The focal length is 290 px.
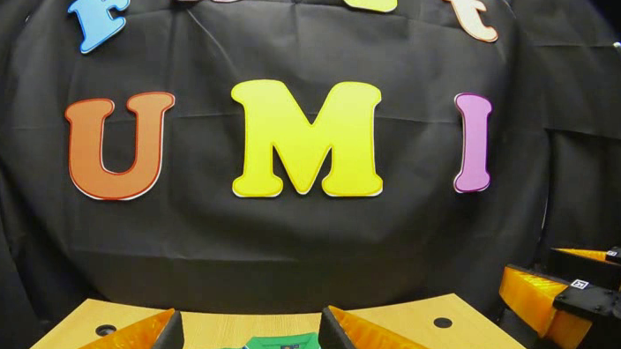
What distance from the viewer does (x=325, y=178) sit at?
62.9 cm

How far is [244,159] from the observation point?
2.002 ft

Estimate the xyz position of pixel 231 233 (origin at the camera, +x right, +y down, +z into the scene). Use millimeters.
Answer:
(-173, 150, 595)

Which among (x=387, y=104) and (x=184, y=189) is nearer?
(x=184, y=189)

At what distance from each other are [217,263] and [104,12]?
92.8cm

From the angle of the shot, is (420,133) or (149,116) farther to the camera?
(420,133)

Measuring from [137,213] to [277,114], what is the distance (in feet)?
1.387

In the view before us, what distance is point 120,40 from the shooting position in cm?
58.1

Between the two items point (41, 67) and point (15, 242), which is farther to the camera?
point (41, 67)

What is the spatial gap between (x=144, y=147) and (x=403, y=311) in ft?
2.624

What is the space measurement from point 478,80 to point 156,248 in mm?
989

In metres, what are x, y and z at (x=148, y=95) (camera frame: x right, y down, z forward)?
(-0.384, -0.234, 0.588)

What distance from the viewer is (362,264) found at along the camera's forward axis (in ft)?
2.098

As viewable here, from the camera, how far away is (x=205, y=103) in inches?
24.06

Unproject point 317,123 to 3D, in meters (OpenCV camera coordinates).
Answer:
(0.018, -0.131, 0.634)

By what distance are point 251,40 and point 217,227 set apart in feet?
1.714

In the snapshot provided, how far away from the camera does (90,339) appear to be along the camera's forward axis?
1.200 ft

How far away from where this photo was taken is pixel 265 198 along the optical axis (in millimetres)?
609

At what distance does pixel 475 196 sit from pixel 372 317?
0.431 m

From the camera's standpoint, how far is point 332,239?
621mm

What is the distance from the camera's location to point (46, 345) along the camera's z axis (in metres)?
0.277
